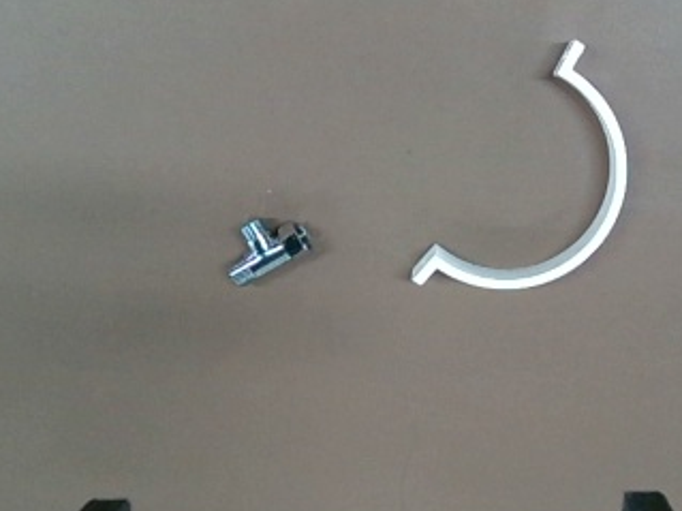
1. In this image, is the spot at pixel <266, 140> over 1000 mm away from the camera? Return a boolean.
false
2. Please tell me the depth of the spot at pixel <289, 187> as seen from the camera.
approx. 580 mm
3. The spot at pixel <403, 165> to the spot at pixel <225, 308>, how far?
approx. 163 mm
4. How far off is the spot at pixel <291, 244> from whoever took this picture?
approx. 578 mm
